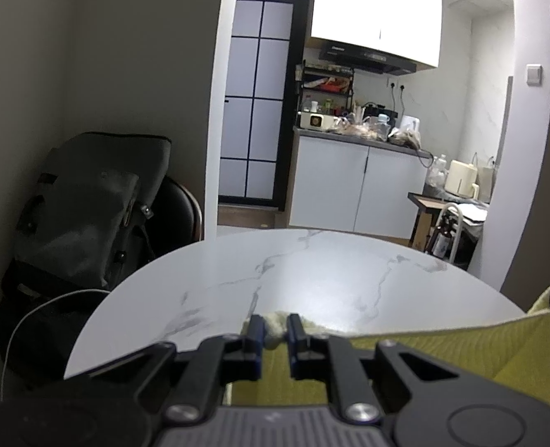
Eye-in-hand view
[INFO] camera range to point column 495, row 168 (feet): 6.2
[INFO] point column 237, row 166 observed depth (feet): 8.6
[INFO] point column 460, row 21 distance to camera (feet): 6.5
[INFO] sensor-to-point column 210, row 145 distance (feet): 2.7
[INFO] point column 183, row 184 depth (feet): 2.7
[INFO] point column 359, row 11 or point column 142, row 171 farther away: point column 359, row 11
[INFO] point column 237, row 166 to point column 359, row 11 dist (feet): 5.4
